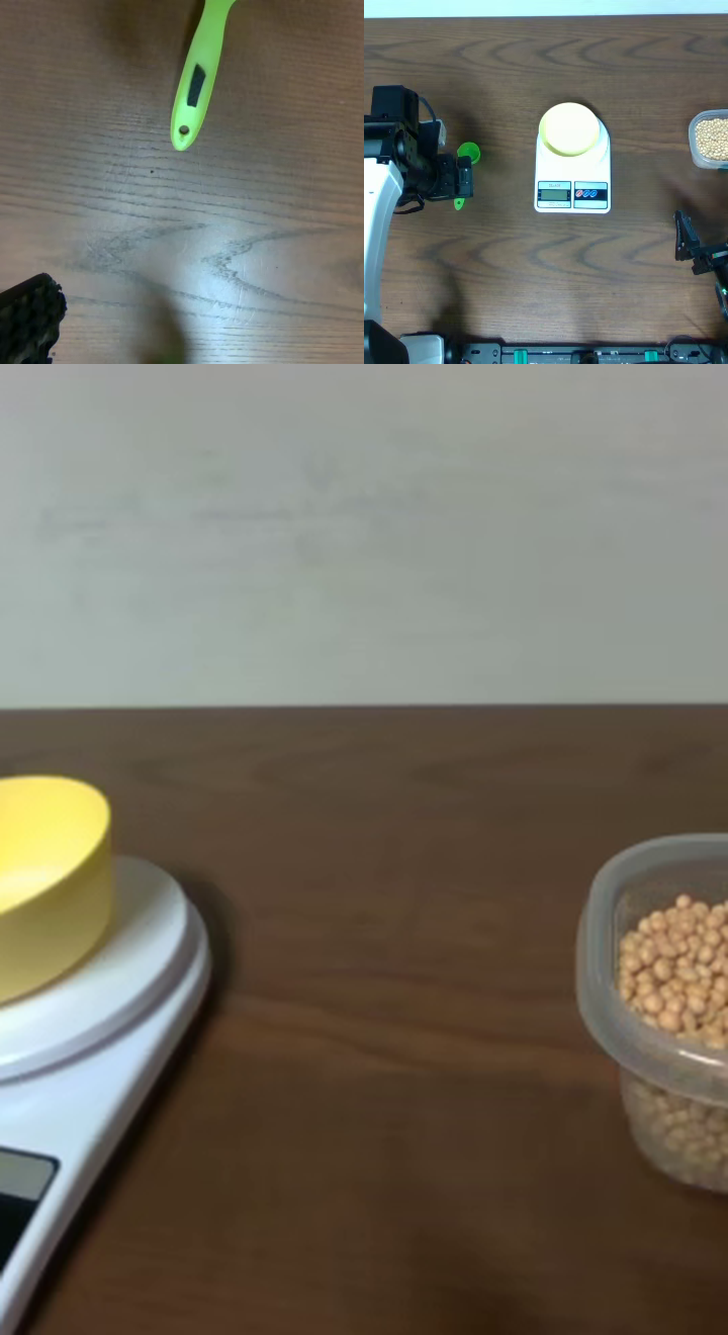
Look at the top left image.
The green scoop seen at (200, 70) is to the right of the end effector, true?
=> no
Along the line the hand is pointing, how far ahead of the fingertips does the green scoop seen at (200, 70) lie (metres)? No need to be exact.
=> 0.14
